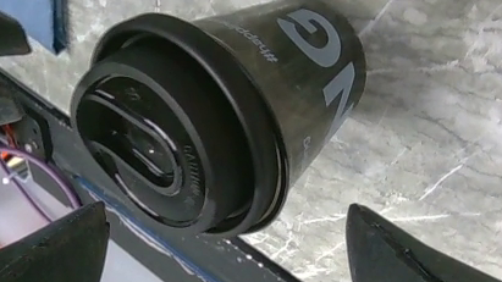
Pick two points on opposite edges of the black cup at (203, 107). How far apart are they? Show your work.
True size ≈ 10.1 cm
Opposite edges: (135, 203), (277, 3)
Apparent size = √((277 − 135)² + (203 − 3)²) = 245 px
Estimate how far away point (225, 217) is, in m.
0.171
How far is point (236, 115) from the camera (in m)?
0.154
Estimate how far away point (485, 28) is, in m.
0.189
